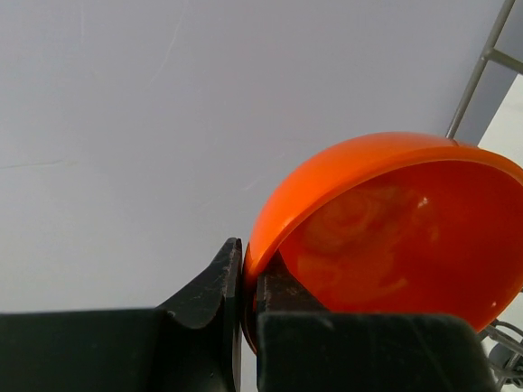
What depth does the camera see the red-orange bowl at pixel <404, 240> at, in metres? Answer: Maybe 0.165 m.
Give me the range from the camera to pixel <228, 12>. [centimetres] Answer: Approximately 29.2 cm.
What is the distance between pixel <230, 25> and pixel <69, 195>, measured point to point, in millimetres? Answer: About 212 mm.
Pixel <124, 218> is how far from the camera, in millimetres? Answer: That's 356 mm.
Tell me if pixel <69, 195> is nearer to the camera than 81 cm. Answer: yes
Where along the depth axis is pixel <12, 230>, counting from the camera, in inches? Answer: The depth is 13.3 in.
